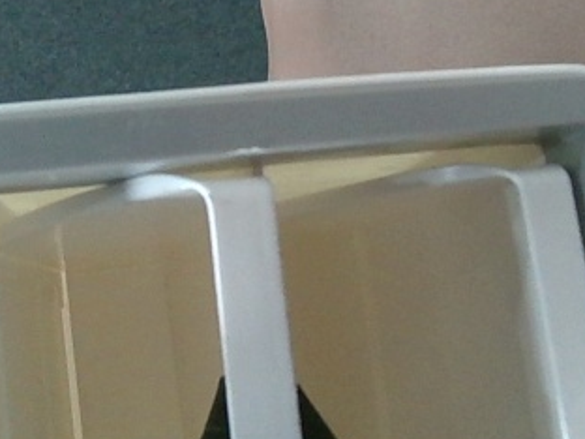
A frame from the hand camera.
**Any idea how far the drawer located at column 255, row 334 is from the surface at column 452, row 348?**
Around 5.4 centimeters.

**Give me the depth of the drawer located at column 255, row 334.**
13.1 centimeters, roughly.

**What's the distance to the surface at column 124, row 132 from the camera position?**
Close to 12.4 centimeters.

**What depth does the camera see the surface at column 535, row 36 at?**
About 19.5 centimeters from the camera.

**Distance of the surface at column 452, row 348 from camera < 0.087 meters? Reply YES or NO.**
NO

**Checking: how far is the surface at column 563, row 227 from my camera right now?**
About 15.1 centimeters from the camera.

